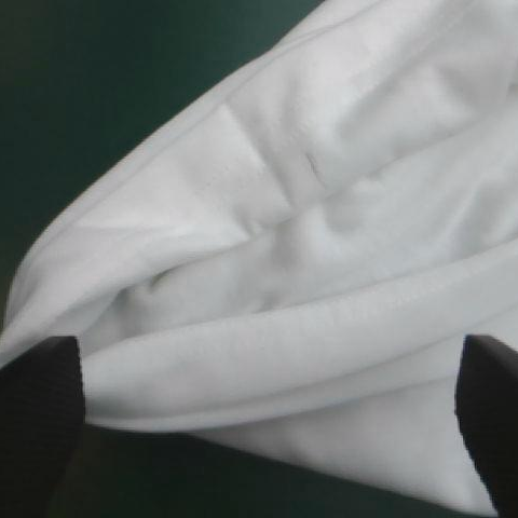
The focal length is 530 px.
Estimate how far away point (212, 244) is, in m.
0.156
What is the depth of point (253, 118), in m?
0.159
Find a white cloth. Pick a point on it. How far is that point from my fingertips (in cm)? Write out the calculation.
Where the fingertips would meet: pixel (275, 372), depth: about 12.0 cm
White cloth: pixel (394, 188), depth: about 16.1 cm
Forward = object depth - fingertip depth = 16.1 - 12.0 = 4.1 cm
Right of the fingertips: about 3.6 cm
Down from the fingertips: about -4.5 cm
Straight-line distance = sqrt(forward^2 + right^2 + down^2) = sqrt(4.1^2 + 3.6^2 + (-4.5)^2) = 7.1 cm
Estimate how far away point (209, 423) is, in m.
0.152
